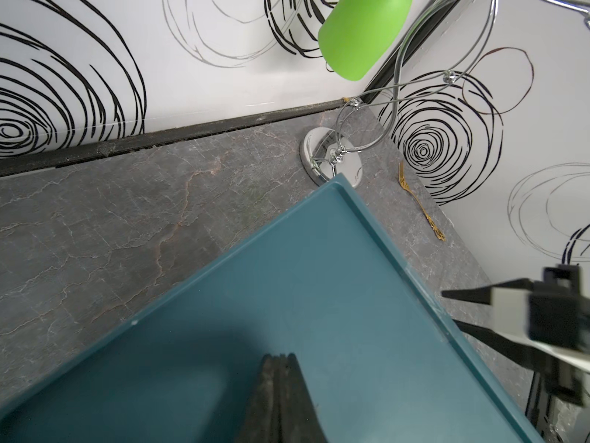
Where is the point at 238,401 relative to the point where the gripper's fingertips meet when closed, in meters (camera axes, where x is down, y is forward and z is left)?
(0.011, -0.005, 0.014)

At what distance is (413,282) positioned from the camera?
0.491 ft

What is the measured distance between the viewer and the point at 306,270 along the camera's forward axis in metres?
0.122

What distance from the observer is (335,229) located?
14.1 centimetres

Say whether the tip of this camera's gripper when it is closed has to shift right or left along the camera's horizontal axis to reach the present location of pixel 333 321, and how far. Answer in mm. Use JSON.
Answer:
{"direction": "right", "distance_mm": 25}

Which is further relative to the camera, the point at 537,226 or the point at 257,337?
the point at 537,226

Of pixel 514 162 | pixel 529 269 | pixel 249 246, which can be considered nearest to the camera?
pixel 249 246

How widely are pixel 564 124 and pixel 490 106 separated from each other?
0.411ft

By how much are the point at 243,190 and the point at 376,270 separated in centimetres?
28.9

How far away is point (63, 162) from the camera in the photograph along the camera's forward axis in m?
0.289

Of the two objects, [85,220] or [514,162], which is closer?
[85,220]

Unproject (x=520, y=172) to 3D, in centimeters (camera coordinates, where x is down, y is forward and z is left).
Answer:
(-10.2, 58.9, -49.9)

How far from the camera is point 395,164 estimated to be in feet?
2.128

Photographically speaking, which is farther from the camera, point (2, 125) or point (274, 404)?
point (2, 125)

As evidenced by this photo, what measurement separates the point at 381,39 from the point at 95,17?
306 millimetres

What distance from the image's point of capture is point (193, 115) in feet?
1.333

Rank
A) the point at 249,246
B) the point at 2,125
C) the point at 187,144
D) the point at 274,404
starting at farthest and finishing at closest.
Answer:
the point at 187,144, the point at 2,125, the point at 249,246, the point at 274,404

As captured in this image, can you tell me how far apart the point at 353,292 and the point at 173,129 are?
396 mm

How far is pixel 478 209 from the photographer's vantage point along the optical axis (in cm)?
66.7

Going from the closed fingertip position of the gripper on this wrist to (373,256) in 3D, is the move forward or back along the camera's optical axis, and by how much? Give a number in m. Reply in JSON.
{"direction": "forward", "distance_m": 0.052}

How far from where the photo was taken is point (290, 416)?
2.45 inches

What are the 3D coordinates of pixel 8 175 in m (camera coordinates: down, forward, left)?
(-0.048, 0.252, 0.319)

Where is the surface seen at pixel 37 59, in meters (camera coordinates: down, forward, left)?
(-0.151, 0.228, 0.256)

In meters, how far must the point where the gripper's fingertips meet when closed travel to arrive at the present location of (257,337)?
0.013

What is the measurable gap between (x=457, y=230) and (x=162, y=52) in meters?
0.773

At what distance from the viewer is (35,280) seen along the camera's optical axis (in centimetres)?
22.8

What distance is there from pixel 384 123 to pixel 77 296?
793mm
